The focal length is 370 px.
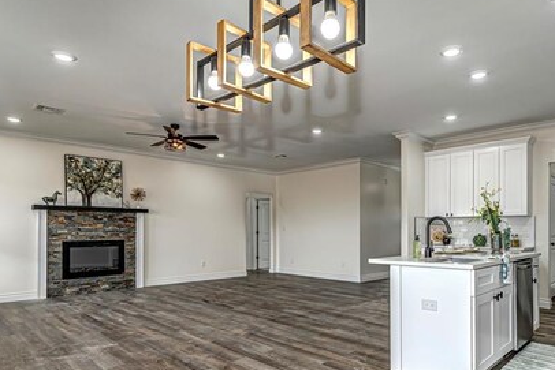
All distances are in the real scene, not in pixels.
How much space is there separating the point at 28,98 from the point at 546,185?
6899 mm

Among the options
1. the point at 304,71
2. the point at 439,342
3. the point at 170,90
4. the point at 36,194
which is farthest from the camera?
the point at 36,194

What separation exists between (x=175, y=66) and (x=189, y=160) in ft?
15.7

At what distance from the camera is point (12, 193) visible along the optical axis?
259 inches

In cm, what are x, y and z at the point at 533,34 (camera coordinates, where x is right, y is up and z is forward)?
(207, 120, 288)

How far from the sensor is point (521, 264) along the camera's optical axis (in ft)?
10.7

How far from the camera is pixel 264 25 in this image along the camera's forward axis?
1.99 meters

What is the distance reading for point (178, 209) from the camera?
8.28 m

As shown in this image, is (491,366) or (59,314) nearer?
(491,366)

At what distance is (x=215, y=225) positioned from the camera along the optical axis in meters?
8.78

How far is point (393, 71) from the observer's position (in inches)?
145

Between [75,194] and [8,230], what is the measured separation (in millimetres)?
1131

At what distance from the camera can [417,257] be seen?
3.17 metres

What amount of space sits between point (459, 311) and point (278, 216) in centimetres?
755

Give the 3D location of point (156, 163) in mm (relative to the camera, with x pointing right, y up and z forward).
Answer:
(-2442, 397, 8094)

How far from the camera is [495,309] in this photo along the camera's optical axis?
274cm

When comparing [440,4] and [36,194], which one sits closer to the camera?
[440,4]

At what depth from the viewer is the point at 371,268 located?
8.04 m

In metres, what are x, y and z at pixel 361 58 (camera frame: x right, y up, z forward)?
(0.79, 1.14, 3.44)

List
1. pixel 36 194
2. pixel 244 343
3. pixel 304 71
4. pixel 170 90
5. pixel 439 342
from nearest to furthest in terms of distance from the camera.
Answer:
pixel 304 71, pixel 439 342, pixel 244 343, pixel 170 90, pixel 36 194

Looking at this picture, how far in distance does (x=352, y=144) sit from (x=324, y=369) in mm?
4554

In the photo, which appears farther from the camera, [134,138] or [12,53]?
[134,138]

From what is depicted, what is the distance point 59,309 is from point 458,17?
618 cm
